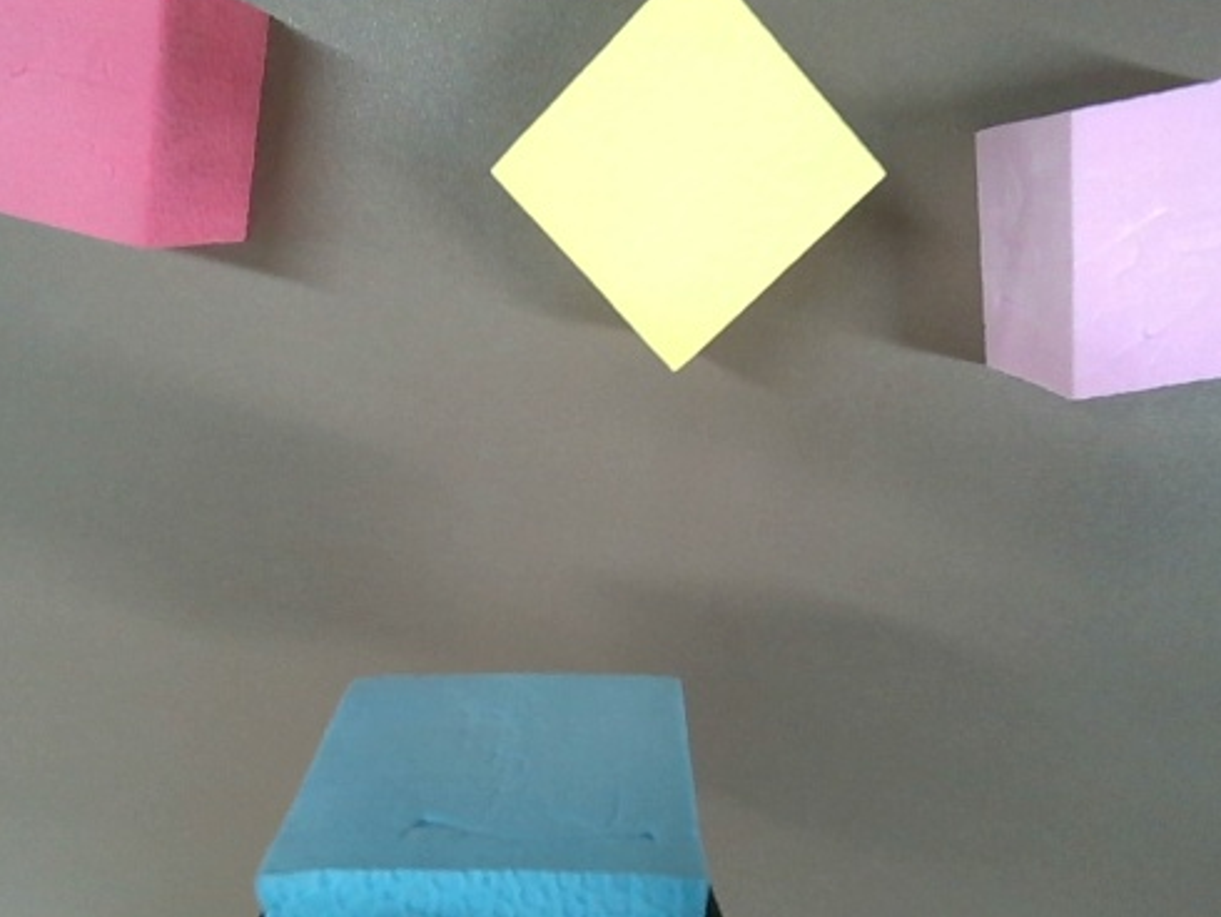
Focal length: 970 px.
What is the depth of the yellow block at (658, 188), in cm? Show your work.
Real span: about 6.0 cm
Edges: (577, 266), (790, 63)
Span in the image = sqrt((790 - 577)^2 + (266 - 63)^2) = 294 px
Distance = focal length * real span / span in the image = 970 * 6.0 / 294 = 19.8 cm
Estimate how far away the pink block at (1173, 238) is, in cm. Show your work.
Real span: about 6.1 cm
Edges: (1151, 97), (1195, 380)
Span in the image = sqrt((1195 - 1151)^2 + (380 - 97)^2) = 286 px
Distance = focal length * real span / span in the image = 970 * 6.1 / 286 = 20.7 cm
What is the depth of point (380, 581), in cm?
31.2
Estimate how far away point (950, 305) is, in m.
0.27
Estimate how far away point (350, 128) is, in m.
0.27
